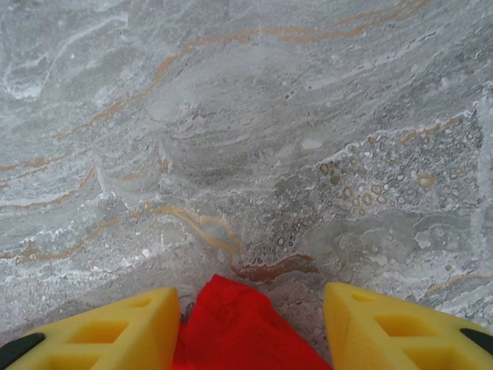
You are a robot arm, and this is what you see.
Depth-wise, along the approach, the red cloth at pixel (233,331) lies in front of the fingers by 0.5 cm.
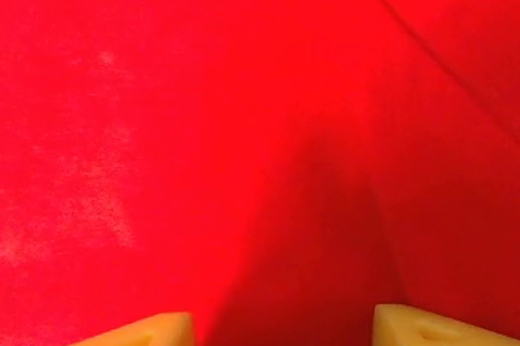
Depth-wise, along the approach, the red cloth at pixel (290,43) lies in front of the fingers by 3.1 cm.
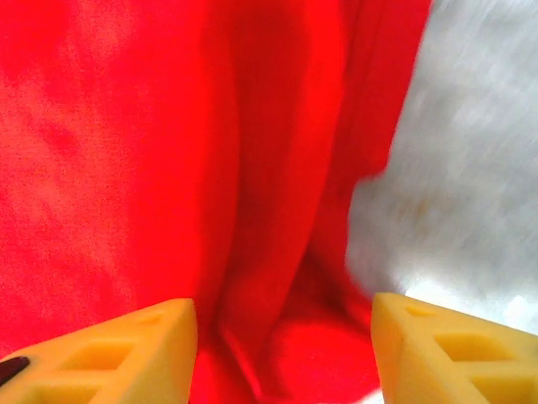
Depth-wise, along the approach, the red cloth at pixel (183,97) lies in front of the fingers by 4.3 cm.
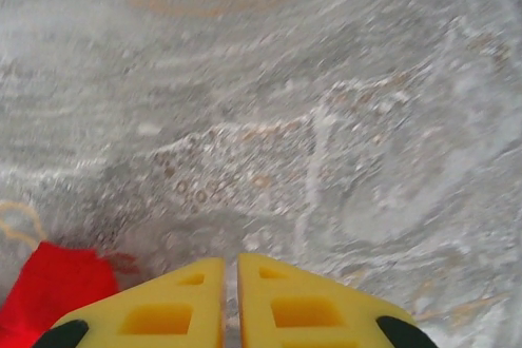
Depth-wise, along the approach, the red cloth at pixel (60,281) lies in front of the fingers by 2.3 cm.
